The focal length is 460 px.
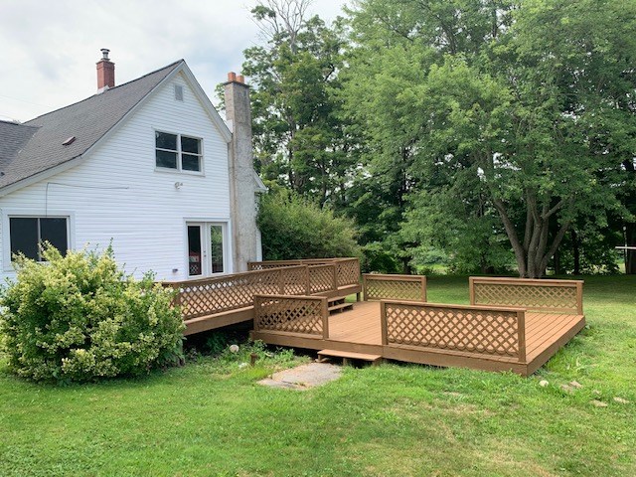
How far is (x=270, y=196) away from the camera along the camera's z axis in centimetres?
1833

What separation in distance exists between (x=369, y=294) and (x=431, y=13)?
12.5m

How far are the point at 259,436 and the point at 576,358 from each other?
5.44 metres

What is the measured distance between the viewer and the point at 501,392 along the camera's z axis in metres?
5.65

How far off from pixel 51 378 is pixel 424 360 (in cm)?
533

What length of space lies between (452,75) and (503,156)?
3751mm

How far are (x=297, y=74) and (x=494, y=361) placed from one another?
22.6 metres

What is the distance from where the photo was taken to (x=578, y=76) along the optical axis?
15922 millimetres

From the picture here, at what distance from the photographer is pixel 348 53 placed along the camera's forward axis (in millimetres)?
24094

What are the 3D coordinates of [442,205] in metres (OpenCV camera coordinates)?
(5.14, -1.37, 19.14)

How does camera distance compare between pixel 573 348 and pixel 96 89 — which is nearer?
pixel 573 348

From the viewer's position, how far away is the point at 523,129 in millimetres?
15711

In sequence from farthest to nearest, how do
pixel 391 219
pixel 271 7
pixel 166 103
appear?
pixel 271 7 → pixel 391 219 → pixel 166 103

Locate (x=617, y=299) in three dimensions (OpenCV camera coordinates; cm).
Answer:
(958, 195, 1484)

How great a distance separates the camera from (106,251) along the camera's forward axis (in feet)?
24.6

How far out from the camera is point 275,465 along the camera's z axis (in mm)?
3770

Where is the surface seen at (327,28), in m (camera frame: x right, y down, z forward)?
(0.59, -13.10, 28.92)

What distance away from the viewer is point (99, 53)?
15.5m

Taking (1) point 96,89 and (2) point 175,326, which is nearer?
(2) point 175,326

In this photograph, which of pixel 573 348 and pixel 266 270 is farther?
pixel 266 270

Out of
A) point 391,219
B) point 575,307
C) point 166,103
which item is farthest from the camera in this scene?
point 391,219

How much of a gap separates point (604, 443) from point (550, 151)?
42.3 ft

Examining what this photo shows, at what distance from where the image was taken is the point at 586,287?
1862 cm
